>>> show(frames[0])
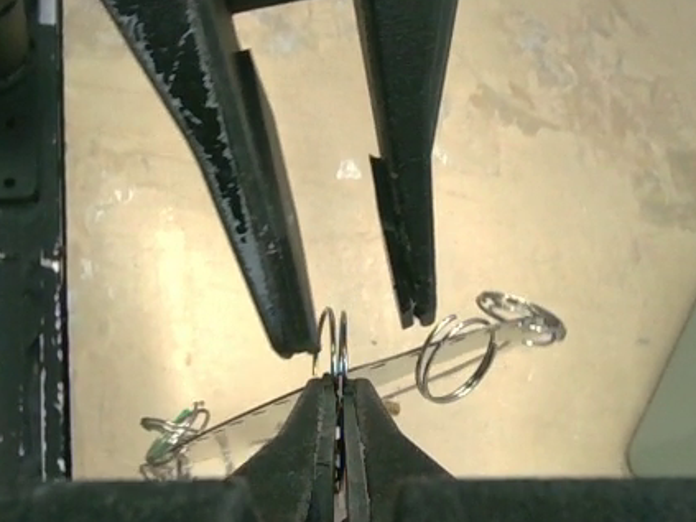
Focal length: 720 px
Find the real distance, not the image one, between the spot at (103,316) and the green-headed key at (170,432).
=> It's about 7.7 cm.
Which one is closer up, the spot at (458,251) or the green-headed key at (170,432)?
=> The green-headed key at (170,432), by the look of it.
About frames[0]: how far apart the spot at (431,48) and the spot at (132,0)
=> Roughly 4.5 cm in a straight line.
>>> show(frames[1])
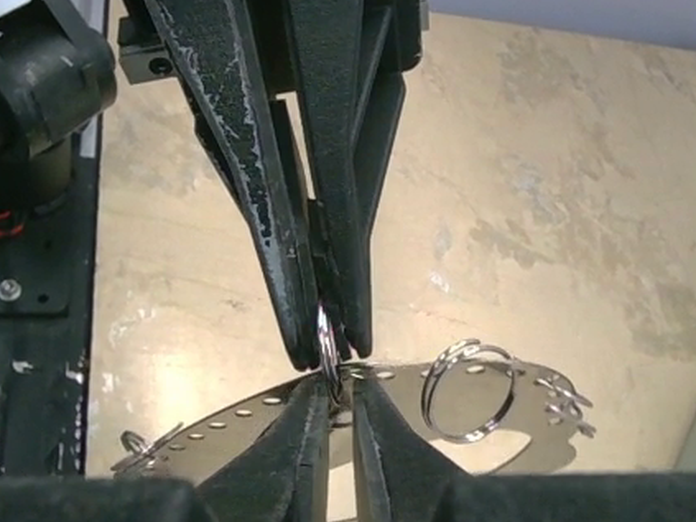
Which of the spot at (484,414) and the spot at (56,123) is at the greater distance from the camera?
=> It's the spot at (56,123).
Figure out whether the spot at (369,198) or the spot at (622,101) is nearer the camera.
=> The nearer one is the spot at (369,198).
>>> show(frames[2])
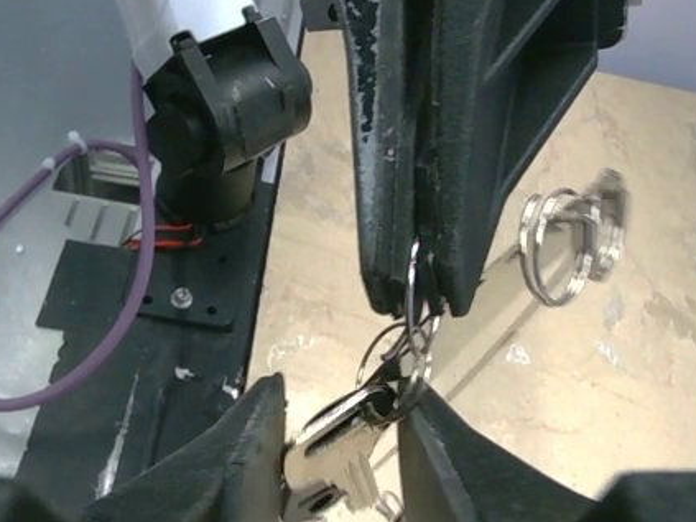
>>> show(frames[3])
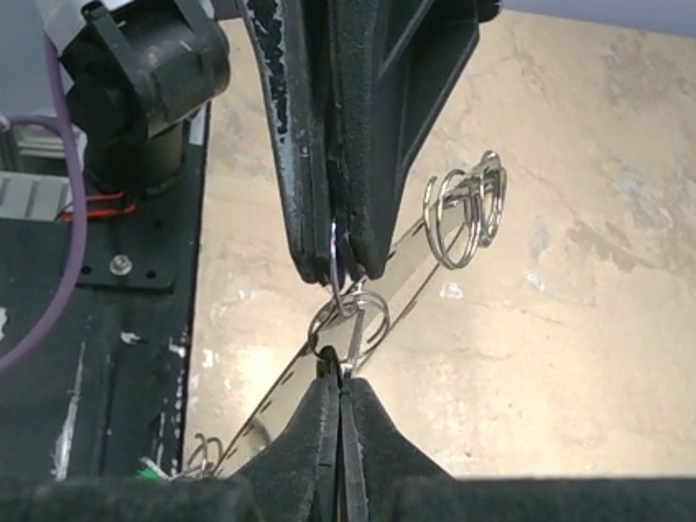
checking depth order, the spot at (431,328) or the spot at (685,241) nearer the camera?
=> The spot at (431,328) is closer to the camera.
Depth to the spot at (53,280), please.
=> Around 44.7 cm.
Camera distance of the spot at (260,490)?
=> Approximately 8.0 cm.
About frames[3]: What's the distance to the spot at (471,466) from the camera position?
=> Depth: 44.6 cm.
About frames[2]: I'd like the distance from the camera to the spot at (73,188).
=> Approximately 48.8 cm.
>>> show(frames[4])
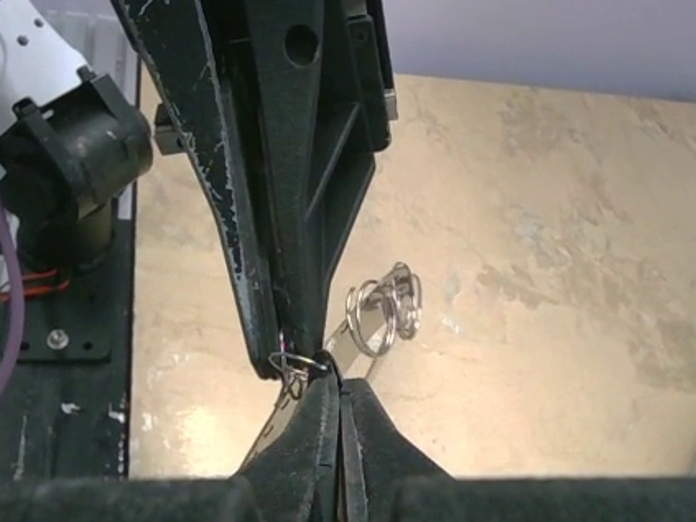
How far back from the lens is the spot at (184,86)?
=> 17.0 cm or so.
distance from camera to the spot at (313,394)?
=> 12.1 cm or so.
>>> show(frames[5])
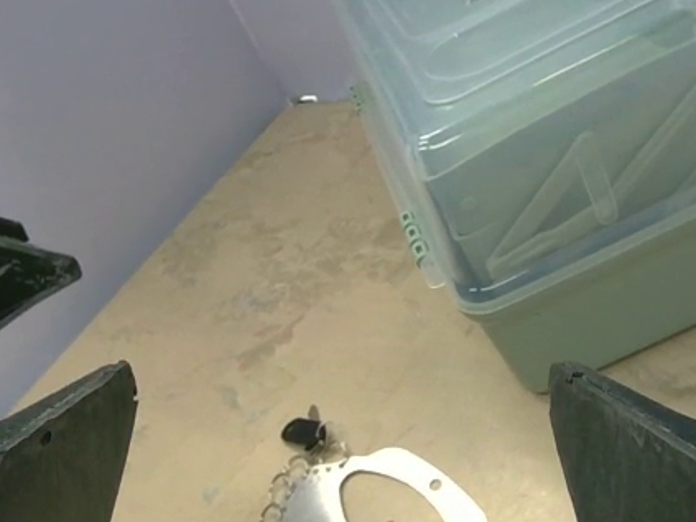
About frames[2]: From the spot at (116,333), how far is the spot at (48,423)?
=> The distance is about 7.3 cm.
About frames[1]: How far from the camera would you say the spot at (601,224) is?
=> About 62.6 cm.
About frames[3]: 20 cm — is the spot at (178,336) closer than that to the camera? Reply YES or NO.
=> NO
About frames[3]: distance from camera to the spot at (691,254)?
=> I'd say 58.5 cm.
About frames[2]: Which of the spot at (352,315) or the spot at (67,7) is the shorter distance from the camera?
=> the spot at (352,315)
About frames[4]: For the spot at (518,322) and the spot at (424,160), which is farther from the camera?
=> It's the spot at (424,160).
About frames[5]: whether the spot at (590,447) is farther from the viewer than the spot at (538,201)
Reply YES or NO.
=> NO
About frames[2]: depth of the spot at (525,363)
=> It's roughly 48.7 cm from the lens.
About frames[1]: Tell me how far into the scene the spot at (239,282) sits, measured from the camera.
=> Roughly 49.5 cm from the viewpoint.
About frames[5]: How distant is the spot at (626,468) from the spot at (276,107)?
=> Roughly 99.1 cm in a straight line.
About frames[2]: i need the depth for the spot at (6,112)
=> Looks like 51.6 cm.
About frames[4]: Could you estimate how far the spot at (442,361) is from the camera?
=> The camera is 55.8 cm from the spot at (442,361).
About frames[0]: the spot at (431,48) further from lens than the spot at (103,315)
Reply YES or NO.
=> NO
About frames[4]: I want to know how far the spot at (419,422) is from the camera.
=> Looks like 52.0 cm.
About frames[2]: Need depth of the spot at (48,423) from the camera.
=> Somewhere near 39.5 cm.
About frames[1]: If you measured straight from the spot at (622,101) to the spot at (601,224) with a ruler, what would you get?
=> Best guess: 18.5 cm.
